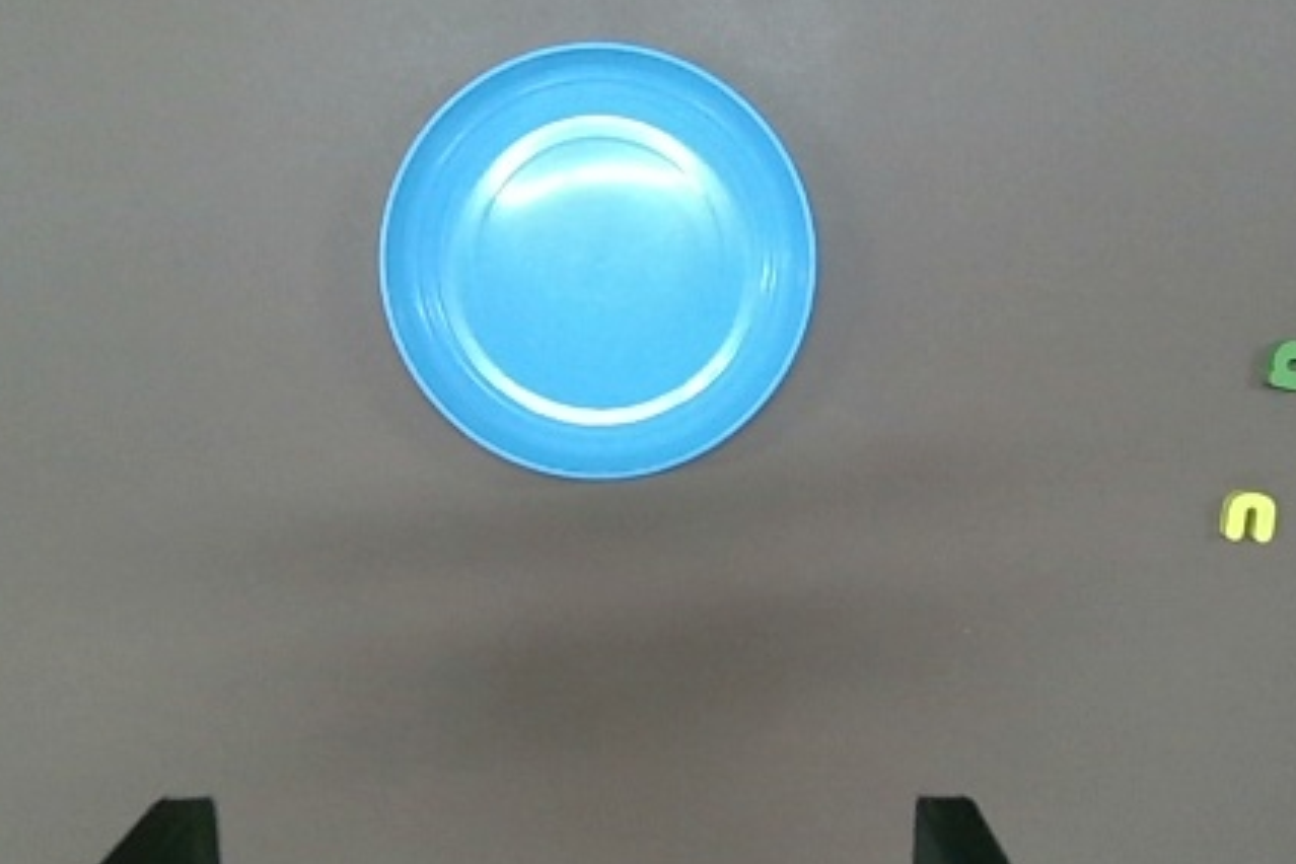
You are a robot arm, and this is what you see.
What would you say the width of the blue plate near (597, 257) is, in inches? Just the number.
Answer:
7.7
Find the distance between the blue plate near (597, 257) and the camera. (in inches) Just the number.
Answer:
21.7
